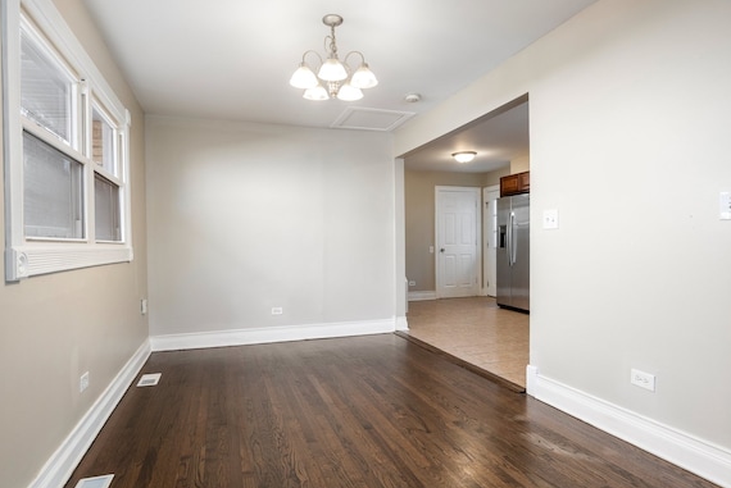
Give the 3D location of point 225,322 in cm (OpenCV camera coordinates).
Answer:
(-159, 89, 465)

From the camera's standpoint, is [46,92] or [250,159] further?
[250,159]

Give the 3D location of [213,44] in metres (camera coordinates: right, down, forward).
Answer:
(-1.06, -1.40, 2.90)

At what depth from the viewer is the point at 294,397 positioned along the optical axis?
3.01 m

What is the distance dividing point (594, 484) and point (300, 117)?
4.09 metres

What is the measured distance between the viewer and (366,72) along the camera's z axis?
8.70ft

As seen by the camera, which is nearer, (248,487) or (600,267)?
(248,487)

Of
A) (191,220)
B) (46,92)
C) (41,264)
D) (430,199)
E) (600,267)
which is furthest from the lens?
(430,199)

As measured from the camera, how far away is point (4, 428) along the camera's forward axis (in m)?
1.43

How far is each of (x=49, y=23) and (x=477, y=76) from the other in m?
2.93

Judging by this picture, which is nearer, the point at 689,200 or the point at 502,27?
the point at 689,200

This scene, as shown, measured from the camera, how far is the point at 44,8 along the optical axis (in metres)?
1.85

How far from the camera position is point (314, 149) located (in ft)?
16.4

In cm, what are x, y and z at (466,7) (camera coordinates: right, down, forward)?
(61, -143, 251)

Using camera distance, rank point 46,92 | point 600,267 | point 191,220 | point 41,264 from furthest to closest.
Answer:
point 191,220, point 600,267, point 46,92, point 41,264

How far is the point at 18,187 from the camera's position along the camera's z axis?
5.23ft

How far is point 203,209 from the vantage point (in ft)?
15.0

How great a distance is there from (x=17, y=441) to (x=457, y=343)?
385 centimetres

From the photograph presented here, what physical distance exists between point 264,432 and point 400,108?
3.33 metres

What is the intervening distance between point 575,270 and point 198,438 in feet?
8.34

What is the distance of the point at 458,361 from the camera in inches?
152

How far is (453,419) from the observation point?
2599 mm

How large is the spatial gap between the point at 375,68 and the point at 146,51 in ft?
5.59
